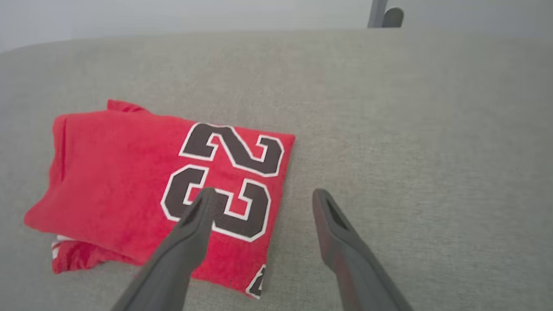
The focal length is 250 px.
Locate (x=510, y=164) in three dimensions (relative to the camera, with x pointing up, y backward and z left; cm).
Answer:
(-0.8, -22.1, -20.4)

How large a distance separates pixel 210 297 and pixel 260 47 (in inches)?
11.93

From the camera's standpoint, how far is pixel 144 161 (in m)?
0.198

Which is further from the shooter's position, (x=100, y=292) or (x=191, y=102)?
(x=191, y=102)

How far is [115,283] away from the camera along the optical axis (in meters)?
0.202

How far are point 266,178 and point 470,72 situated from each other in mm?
273

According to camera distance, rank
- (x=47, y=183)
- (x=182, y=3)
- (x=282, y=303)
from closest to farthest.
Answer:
1. (x=282, y=303)
2. (x=47, y=183)
3. (x=182, y=3)

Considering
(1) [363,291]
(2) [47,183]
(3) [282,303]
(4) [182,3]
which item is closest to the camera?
(1) [363,291]

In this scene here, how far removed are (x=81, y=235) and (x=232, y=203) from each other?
0.424 ft

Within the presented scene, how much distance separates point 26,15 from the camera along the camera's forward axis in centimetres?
65.1

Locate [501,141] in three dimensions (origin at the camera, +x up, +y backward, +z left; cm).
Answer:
(1.3, -23.3, -20.8)

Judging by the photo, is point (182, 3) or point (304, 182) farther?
point (182, 3)

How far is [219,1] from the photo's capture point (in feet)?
1.850

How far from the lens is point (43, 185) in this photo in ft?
0.822

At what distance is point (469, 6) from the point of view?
0.569 metres

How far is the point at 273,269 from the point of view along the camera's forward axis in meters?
0.195

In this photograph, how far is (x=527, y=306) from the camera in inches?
6.67

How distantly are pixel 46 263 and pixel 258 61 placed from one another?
0.317 m

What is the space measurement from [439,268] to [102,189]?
27.2 cm

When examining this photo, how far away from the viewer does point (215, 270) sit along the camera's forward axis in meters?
0.165

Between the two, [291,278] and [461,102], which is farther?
[461,102]

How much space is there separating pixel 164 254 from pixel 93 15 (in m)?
0.862

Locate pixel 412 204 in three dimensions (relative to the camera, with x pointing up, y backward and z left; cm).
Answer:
(-4.0, -20.8, -11.2)
